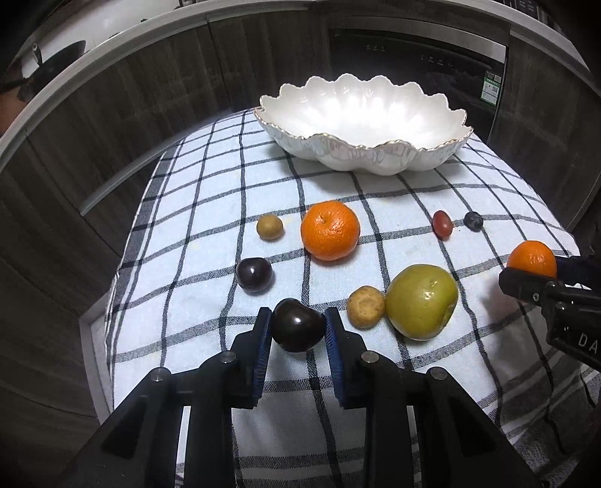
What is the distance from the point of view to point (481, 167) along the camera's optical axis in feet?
0.767

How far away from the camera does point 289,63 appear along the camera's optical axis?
591 millimetres

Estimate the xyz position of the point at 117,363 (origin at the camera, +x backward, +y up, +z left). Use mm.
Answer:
(-143, -98, 163)

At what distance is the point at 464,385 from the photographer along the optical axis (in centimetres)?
10.8

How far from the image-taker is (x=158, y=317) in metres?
0.168

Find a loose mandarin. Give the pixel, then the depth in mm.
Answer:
[329,230], 164 mm

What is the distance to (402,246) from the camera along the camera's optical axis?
18.4 cm

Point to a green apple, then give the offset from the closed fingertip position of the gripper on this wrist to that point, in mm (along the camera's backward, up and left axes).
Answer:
(421, 301), offset (19, 10, -68)

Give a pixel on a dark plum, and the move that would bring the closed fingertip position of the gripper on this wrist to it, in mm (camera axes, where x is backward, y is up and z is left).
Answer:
(253, 274), offset (-35, 21, 32)

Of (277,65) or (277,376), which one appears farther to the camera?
(277,65)

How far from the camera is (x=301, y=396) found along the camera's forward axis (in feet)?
0.410

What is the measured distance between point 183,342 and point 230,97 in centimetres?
71.7

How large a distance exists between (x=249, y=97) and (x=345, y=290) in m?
0.729

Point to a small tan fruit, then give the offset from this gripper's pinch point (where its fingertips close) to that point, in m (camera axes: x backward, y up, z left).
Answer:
[269, 227], offset (-0.065, 0.059, 0.024)

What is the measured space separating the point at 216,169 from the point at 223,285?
0.186m

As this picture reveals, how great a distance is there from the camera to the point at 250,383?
0.217 feet

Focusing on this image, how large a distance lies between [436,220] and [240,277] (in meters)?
0.176

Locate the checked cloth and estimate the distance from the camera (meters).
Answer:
(210, 187), 0.266 meters

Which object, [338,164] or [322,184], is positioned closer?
[338,164]

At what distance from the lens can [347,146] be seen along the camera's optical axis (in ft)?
0.591

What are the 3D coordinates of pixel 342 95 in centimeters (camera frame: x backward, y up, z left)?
(-33.2, 28.3, -7.9)

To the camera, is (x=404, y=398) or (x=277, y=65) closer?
(x=404, y=398)
